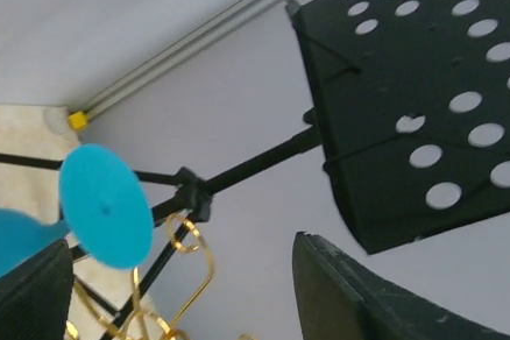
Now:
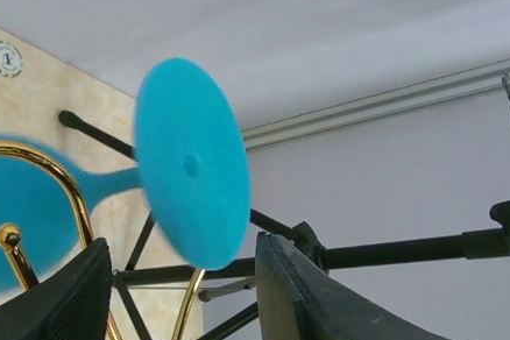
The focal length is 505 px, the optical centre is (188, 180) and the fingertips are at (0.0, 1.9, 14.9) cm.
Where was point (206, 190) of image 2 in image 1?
[118, 220]
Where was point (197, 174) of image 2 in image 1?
[109, 211]
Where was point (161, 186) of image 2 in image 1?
[87, 231]
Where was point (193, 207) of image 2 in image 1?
[111, 235]
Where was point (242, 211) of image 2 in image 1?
[145, 223]
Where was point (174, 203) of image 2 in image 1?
[98, 238]
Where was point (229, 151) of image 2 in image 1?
[126, 186]
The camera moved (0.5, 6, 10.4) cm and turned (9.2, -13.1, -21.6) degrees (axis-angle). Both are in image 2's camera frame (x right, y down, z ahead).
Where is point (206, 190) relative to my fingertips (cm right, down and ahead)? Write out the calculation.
In image 1: (118, 220)
Lens distortion: small
With the camera's turn undone = (118, 220) rotated by (-9.2, 13.1, 21.6) degrees = (206, 293)
Disparity in y = 293 - 190 = 103 px
Pixels from centre = 293 - 180 = 113 px
Depth = (focal length · move down - pixels from centre · move ahead) / disparity = (505 · 6 - 113 · 10.4) / 103 = (3030 - 1175.2) / 103 = 1854.8 / 103 = 18.0 cm
Right of the camera = (x - centre x) · depth / focal length = (206 - 188) · 18.0 / 505 = 0.6 cm
Down from the camera = (y - centre y) · depth / focal length = (190 - 180) · 18.0 / 505 = 0.4 cm
From the fingertips = (right, down, depth) - fingertips = (0.6, 0.4, 18.0) - (0.0, 1.9, 14.9) = (0.6, -1.5, 3.1) cm
If I closed now, would that point be between the fingertips? no
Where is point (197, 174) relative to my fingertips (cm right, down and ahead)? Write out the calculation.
In image 1: (109, 211)
Lens distortion: small
With the camera's turn undone = (109, 211) rotated by (-9.2, 13.1, 21.6) degrees = (201, 281)
Disparity in y = 281 - 174 = 107 px
Pixels from centre = 281 - 180 = 101 px
Depth = (focal length · move down - pixels from centre · move ahead) / disparity = (505 · 6 - 101 · 10.4) / 107 = (3030 - 1050.4) / 107 = 1979.6 / 107 = 18.5 cm
Right of the camera = (x - centre x) · depth / focal length = (197 - 188) · 18.5 / 505 = 0.3 cm
Down from the camera = (y - centre y) · depth / focal length = (174 - 180) · 18.5 / 505 = -0.2 cm
From the fingertips = (right, down, depth) - fingertips = (0.3, -0.2, 18.5) - (0.0, 1.9, 14.9) = (0.3, -2.1, 3.6) cm
If I closed now, would that point be between the fingertips? no
